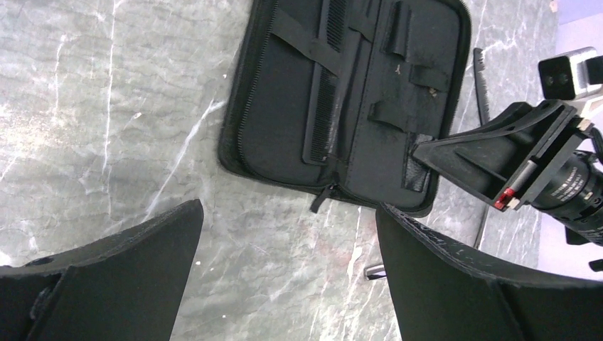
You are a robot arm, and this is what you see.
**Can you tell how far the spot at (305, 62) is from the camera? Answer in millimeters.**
237 mm

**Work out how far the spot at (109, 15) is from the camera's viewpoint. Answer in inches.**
6.5 in

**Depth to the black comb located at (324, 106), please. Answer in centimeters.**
25.0 cm

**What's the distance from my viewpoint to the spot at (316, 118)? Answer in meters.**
0.246 m

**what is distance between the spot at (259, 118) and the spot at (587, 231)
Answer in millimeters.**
313 mm

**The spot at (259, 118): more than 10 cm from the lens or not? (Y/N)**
Y

